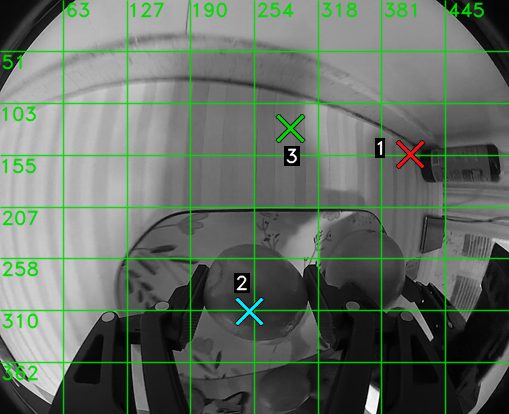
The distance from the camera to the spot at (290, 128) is 0.168 meters.
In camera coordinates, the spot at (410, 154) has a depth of 0.242 meters.
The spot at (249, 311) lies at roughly 0.085 meters from the camera.
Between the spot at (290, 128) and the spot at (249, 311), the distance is 0.156 meters.
